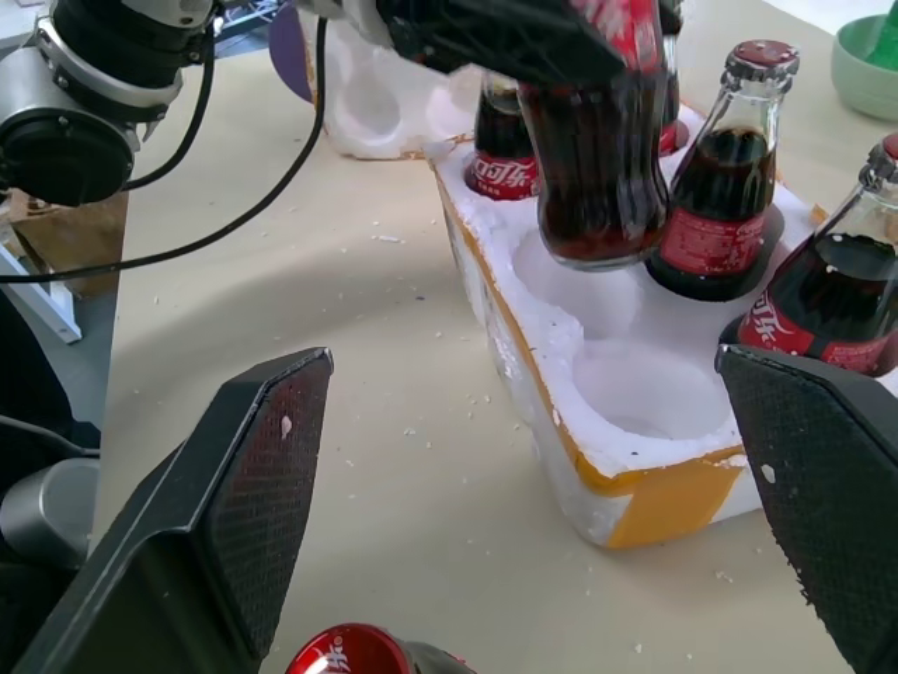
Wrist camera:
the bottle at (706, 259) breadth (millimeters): 44
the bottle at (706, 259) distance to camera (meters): 0.275
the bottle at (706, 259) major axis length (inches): 4.7
